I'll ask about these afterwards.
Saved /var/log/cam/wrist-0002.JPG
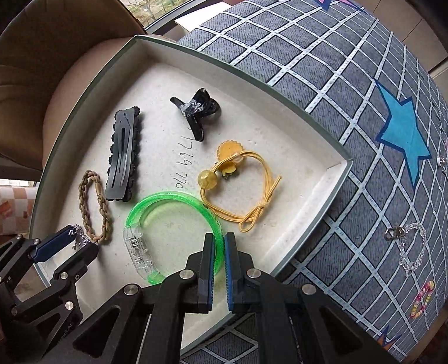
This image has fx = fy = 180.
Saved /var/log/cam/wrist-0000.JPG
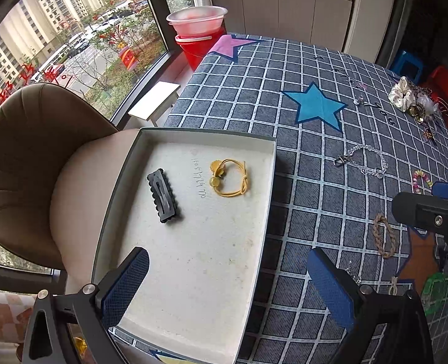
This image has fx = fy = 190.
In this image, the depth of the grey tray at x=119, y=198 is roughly twenty-five centimetres.
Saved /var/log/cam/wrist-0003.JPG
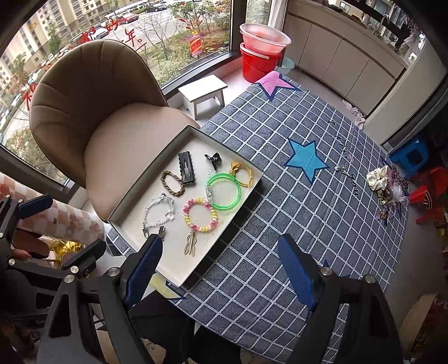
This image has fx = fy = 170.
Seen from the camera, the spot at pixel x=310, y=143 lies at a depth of forty-two centimetres.
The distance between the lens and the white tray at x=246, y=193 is thirty-seven centimetres.
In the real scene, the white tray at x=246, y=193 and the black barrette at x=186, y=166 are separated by fifteen centimetres, point to point.
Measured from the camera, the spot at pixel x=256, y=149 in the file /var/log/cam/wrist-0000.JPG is twenty-seven centimetres away.
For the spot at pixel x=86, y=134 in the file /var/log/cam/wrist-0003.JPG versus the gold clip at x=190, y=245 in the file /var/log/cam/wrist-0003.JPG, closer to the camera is the gold clip at x=190, y=245 in the file /var/log/cam/wrist-0003.JPG.
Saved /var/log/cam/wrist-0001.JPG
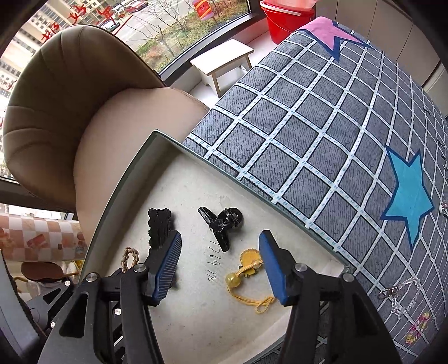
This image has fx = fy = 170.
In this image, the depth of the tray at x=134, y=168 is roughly sixteen centimetres.
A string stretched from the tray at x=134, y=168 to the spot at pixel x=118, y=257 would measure twelve centimetres.
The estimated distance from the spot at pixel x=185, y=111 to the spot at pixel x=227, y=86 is sixty-eight centimetres.
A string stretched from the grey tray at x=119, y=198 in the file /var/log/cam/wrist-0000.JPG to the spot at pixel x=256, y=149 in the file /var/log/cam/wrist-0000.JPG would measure twenty-one centimetres.
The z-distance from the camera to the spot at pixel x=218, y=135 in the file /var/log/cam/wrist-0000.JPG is twenty-six centimetres.
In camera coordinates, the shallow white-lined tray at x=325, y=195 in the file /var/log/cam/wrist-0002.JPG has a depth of ten centimetres.
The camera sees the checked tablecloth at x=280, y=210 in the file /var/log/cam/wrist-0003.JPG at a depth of thirty-six centimetres.
